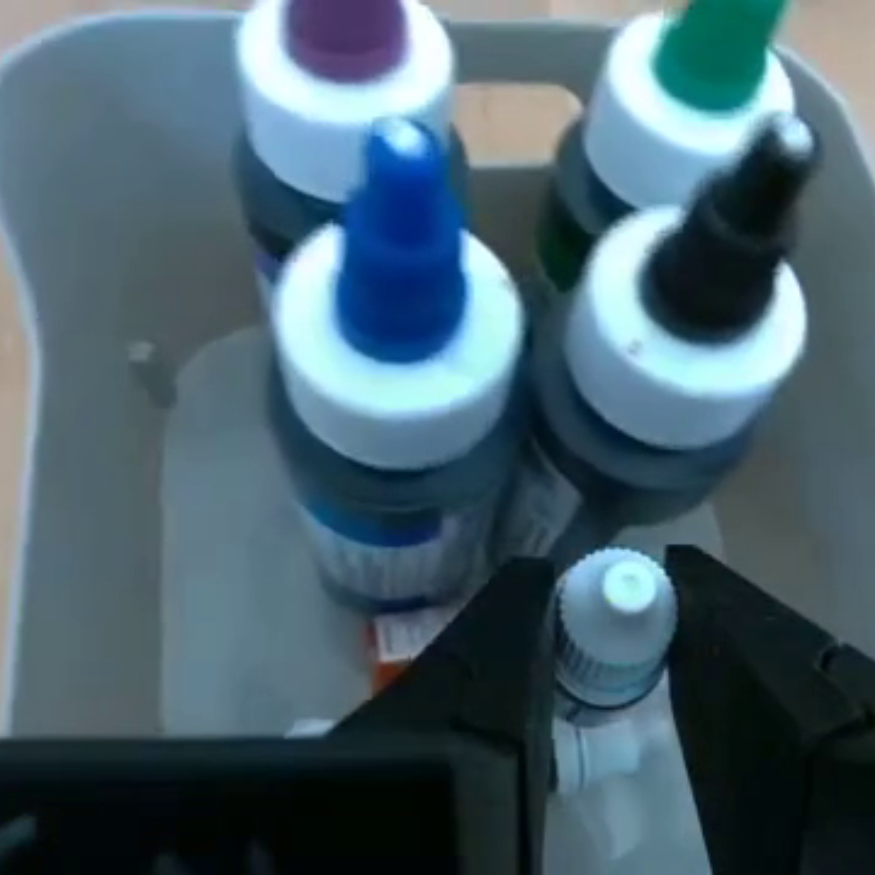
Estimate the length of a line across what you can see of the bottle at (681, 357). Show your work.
Physical size ≈ 2.6 cm
Opposite edges: (574, 296), (764, 405)
Size in pixels = sqrt((764 - 574)^2 + (405 - 296)^2) = 219 px
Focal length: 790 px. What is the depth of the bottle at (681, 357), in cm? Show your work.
Distance = focal length * physical size / size in pixels = 790 * 2.6 / 219 = 9.4 cm
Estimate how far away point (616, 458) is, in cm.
10.4
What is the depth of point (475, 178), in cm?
16.0
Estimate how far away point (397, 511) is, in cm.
10.1
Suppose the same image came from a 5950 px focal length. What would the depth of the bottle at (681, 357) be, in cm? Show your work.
Distance = focal length * physical size / size in pixels = 5950 * 2.6 / 219 = 70.6 cm
